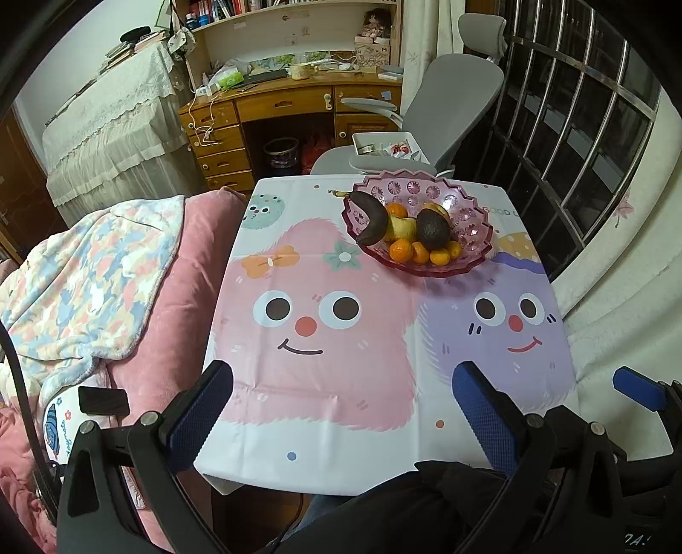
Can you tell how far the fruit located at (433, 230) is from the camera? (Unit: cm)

Approximately 38.9 centimetres.

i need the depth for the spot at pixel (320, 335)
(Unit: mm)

400 millimetres from the camera.

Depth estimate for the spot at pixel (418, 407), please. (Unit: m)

0.335 metres, roughly.

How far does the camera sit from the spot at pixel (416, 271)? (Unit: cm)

Estimated at 36.8 centimetres.

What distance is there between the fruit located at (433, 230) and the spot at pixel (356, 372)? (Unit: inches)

Looks like 9.7 inches.

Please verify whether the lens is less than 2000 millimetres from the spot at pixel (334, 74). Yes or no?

yes

